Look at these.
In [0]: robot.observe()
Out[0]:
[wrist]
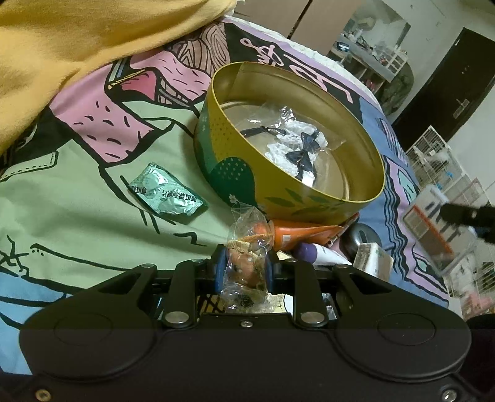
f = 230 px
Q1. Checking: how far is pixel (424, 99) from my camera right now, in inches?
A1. 81.6 in.

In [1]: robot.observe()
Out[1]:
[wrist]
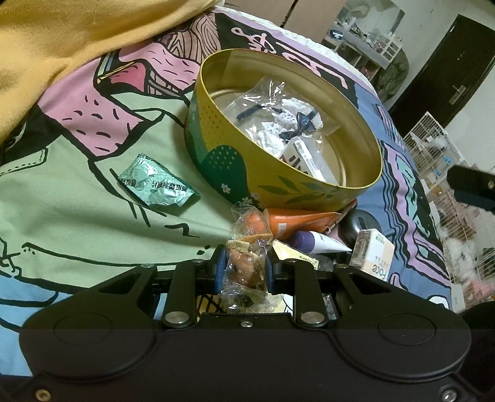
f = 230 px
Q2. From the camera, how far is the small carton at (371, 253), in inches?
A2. 8.4 in.

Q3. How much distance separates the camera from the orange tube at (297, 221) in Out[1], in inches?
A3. 8.7 in.

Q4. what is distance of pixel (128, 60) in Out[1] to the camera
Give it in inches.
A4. 12.3 in.

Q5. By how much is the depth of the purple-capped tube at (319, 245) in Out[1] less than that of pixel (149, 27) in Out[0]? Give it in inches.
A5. 3.2 in.

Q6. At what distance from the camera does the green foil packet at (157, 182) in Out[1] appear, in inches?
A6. 7.8 in.

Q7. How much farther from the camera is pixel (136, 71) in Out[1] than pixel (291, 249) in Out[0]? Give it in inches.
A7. 1.9 in.

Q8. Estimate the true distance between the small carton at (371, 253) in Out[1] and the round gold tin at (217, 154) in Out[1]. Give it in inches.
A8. 7.6 in.

